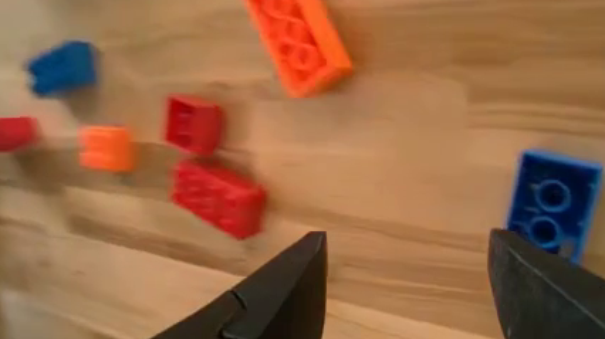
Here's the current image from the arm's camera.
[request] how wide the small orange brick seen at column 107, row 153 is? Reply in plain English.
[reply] The real-world width of the small orange brick seen at column 107, row 153 is close to 3.7 centimetres.
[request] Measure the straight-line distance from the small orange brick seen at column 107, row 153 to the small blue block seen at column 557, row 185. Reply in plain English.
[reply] Going straight from the small orange brick seen at column 107, row 153 to the small blue block seen at column 557, row 185 covers 31.1 centimetres.
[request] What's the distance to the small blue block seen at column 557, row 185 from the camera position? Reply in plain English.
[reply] Looking through the camera, the small blue block seen at column 557, row 185 is about 19.7 centimetres away.
